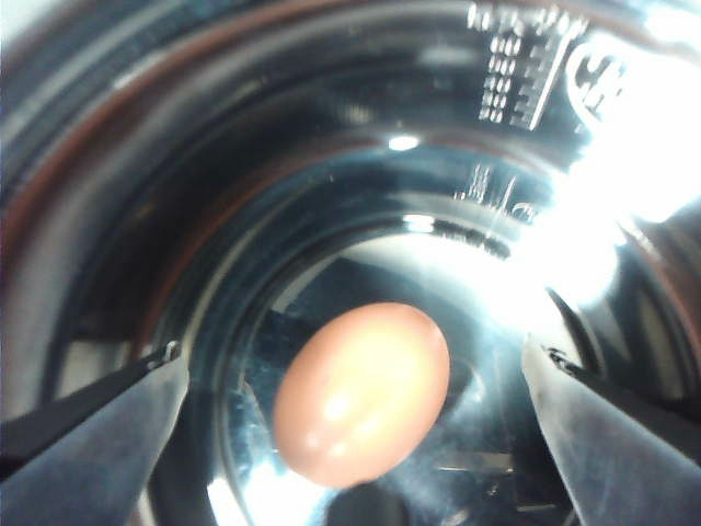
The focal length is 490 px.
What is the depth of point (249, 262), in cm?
17.8
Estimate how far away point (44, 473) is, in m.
0.07
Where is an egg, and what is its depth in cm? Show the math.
Position in the image: (362, 395)
Opposite edges: (303, 476), (421, 311)
Size in the image = sqrt((421 - 303)**2 + (476 - 311)**2) = 203 px
Actual size ~ 5.5 cm
Distance from the camera = focal length * actual size / size in the image = 490 * 5.5 / 203 = 13.3 cm
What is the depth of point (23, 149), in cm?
10.3
